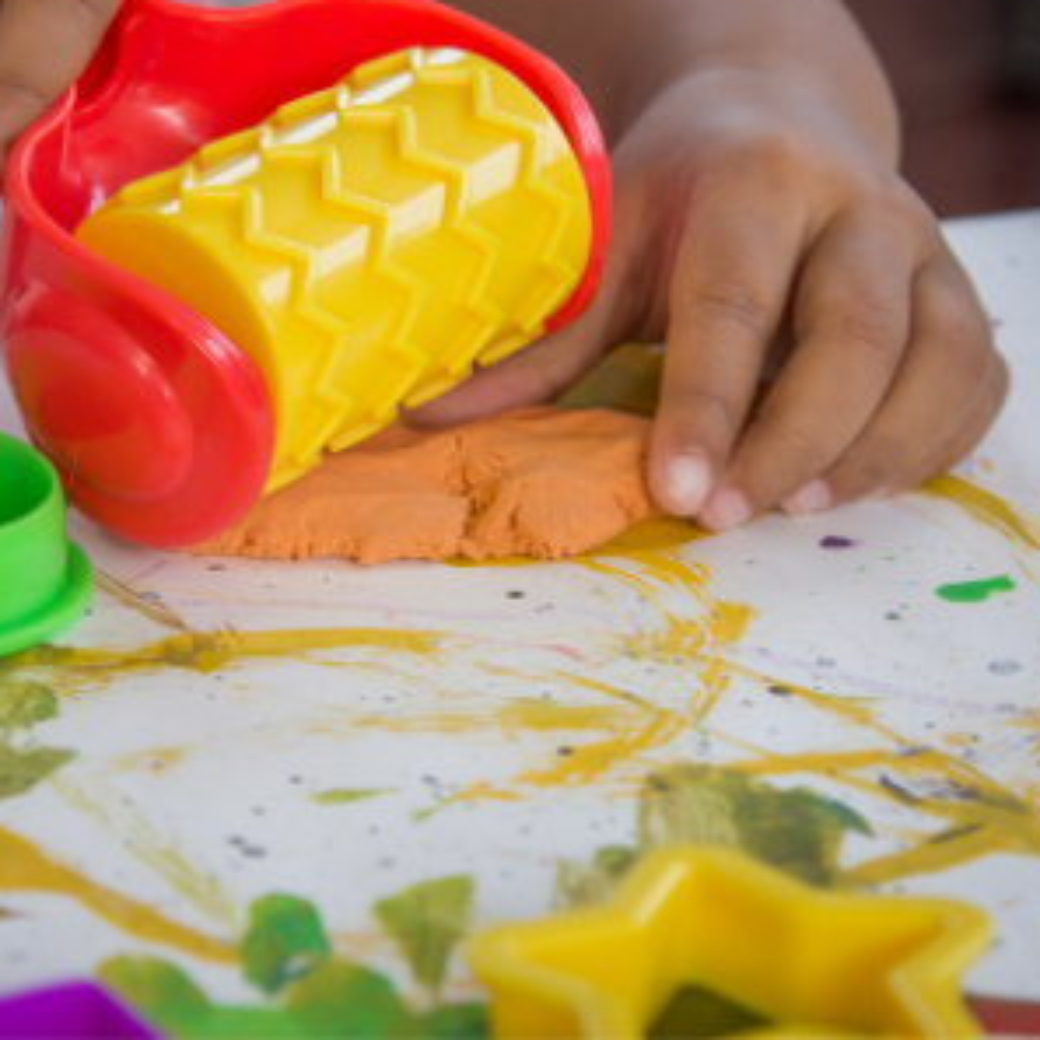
Q: the depth at the yellow textured roller at (365, 239), in millimeters? Reply in plain English.
A: Somewhere near 346 mm.
Q: Pixel (334, 281): less than 700 mm from camera? Return a boolean.
A: True
Q: Tell me how far into the scene the red plastic handle at (141, 341) sits, measured from the camera. Answer in millimeters. Reply in plain English.
A: The camera is 338 mm from the red plastic handle at (141, 341).
Q: What distance is the orange play dough at (460, 491) from the camera at, in millimeters? Reply in plain English.
A: The orange play dough at (460, 491) sits about 380 mm away.
Q: Please give distance of the yellow textured roller at (365, 239) from the play dough roller at (281, 243). Answer in millimeters. Reply in plain English.
A: I get 13 mm.
